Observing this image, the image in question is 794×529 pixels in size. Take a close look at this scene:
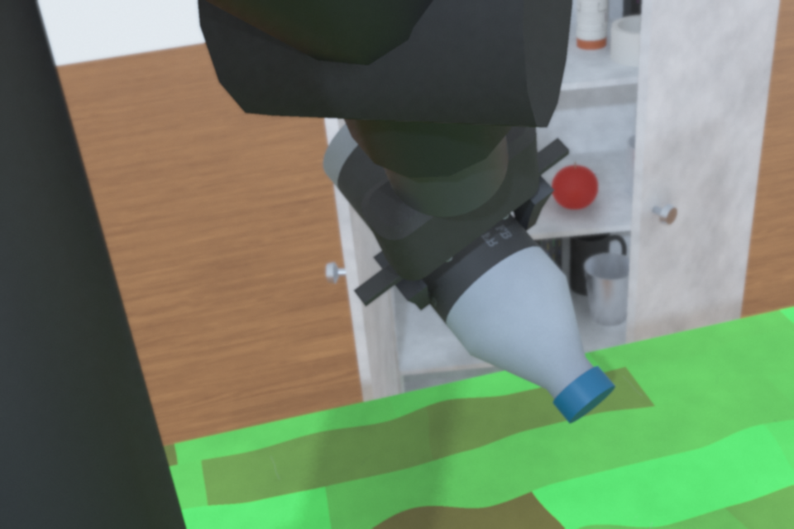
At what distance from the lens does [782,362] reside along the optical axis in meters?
0.578

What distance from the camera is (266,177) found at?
112.80 inches

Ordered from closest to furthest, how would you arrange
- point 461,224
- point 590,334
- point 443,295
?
1. point 461,224
2. point 443,295
3. point 590,334

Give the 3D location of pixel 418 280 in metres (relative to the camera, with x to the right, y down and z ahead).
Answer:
(0.011, 0.008, 0.449)

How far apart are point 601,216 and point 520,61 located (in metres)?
1.276

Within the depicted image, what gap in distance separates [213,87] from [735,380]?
3262 millimetres

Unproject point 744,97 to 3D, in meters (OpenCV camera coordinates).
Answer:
(0.481, -0.232, 1.292)

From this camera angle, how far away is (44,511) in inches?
5.36

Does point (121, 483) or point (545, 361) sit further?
point (545, 361)

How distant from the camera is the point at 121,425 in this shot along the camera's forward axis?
14.7 cm

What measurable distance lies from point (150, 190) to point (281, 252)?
2.070 feet

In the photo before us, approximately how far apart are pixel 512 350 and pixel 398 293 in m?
1.311

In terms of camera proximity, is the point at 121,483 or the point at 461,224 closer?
the point at 121,483

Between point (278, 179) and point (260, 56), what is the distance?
102.84 inches

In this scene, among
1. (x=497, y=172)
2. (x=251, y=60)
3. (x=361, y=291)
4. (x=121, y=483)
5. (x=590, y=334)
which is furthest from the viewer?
(x=590, y=334)

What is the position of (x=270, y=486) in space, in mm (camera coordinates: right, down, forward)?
(-71, 125, 525)

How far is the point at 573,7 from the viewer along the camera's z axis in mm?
1543

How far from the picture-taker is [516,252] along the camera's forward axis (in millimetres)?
475

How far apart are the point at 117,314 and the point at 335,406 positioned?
69.94 inches

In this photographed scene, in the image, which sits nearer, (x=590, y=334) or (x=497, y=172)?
(x=497, y=172)

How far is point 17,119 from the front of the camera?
0.391ft

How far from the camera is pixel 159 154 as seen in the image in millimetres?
3087

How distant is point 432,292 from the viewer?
1.605 ft
